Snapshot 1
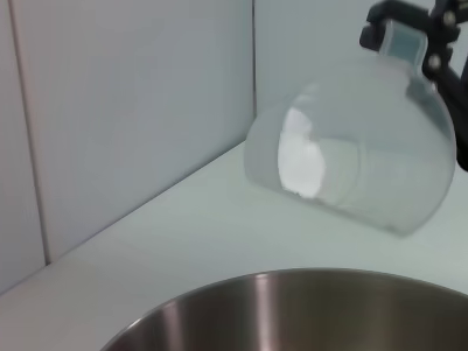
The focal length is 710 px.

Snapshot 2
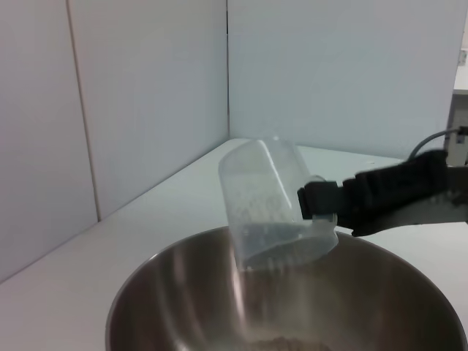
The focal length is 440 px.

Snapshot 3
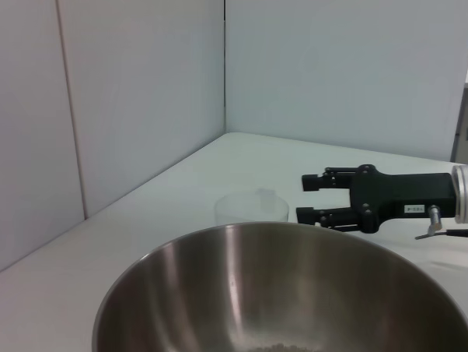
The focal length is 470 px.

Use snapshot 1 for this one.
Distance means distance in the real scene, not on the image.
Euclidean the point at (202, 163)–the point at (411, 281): 43 cm
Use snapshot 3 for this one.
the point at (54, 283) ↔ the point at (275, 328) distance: 22 cm
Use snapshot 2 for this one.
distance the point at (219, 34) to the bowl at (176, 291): 55 cm
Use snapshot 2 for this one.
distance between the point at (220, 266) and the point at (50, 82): 27 cm
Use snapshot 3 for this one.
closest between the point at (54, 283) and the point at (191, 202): the point at (54, 283)
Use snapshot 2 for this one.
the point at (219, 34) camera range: 79 cm
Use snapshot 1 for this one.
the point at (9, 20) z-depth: 50 cm
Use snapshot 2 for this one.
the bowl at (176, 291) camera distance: 36 cm
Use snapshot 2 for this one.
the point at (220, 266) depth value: 38 cm
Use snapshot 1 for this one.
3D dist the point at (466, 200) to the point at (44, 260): 39 cm
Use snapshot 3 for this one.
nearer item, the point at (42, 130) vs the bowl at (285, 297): the bowl at (285, 297)
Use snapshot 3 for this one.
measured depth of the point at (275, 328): 38 cm
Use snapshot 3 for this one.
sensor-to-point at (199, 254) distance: 37 cm
